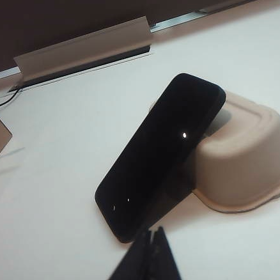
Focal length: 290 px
Operator: how far till the fingertips are even with the upturned cream tray seen at <254, 152>
No need to be exact.
Robot: 13 cm.
Operator: how far till the fingertips are even with the phone seen at <162, 152>
No need to be exact.
Robot: 15 cm.
Operator: Tell me the sideways distance I'd have to cover to line up with the upturned cream tray seen at <254, 152>. No need to be exact.
Robot: Best guess: 7 cm to the right.
